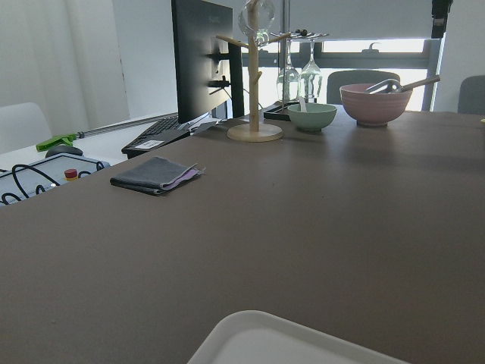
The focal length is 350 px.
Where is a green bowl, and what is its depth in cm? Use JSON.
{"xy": [319, 115], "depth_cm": 91.5}
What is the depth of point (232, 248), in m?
0.442
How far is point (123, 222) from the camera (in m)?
0.511
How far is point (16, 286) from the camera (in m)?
0.383
